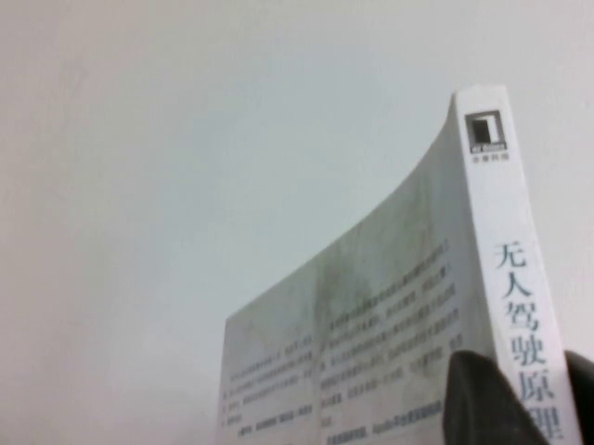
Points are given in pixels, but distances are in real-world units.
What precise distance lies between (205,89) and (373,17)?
14.4cm

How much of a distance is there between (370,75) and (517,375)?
35.4 cm

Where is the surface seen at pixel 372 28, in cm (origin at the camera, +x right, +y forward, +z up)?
(6.5, 43.9, 15.7)

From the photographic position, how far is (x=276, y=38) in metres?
0.45

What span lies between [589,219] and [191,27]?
1.101 feet

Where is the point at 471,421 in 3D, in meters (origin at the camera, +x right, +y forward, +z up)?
(0.027, 0.084, -0.029)

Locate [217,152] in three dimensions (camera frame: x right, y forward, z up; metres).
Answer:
(-0.055, 0.429, 0.059)

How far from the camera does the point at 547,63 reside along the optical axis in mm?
403

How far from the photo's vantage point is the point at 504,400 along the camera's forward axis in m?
0.09

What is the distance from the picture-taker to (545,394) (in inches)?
3.97

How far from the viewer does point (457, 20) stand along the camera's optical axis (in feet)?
1.40

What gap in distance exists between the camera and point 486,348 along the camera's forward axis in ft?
0.36

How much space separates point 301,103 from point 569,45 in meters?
0.20

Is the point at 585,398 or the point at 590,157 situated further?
the point at 590,157

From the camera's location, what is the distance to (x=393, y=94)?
418mm

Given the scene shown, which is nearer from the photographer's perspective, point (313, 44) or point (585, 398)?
point (585, 398)

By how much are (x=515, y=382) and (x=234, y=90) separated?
0.38m

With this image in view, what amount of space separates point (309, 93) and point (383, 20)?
0.269 feet

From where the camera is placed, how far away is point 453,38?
42.3 cm

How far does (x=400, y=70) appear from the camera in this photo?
422 millimetres
